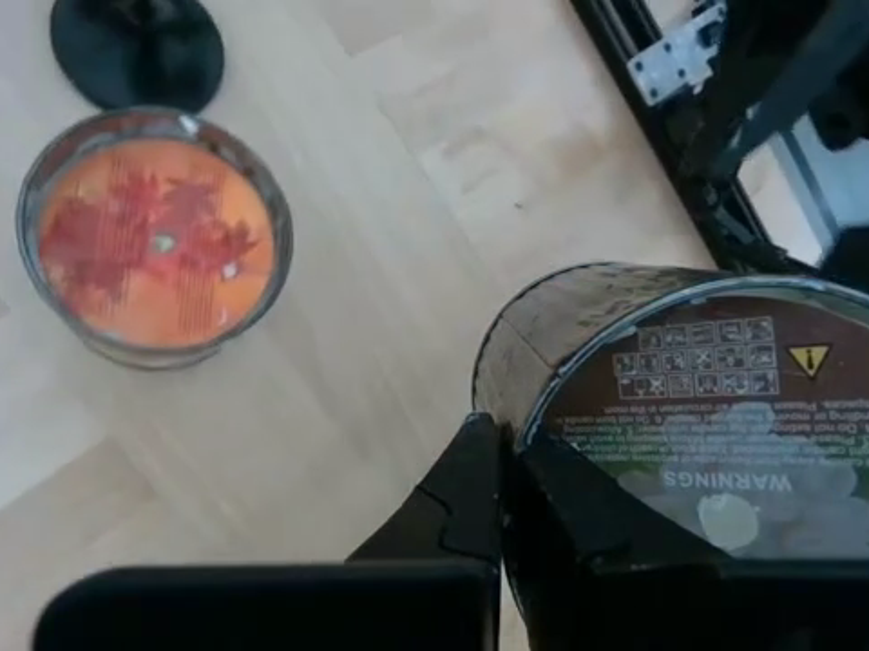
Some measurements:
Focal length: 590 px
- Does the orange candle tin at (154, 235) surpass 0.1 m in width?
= no
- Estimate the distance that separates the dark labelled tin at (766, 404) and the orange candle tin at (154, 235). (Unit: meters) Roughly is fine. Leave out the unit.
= 0.18
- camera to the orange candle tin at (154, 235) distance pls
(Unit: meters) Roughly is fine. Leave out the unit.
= 0.19
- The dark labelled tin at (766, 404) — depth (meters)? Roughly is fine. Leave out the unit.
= 0.11
